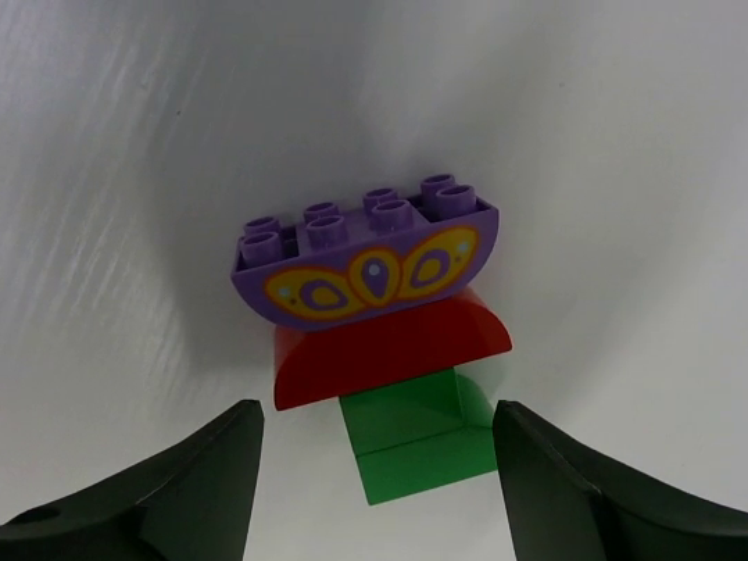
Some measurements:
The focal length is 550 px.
> Please estimate the fingertips' distance from the purple lego located at x=340, y=267. In millimeters, please.
~46 millimetres
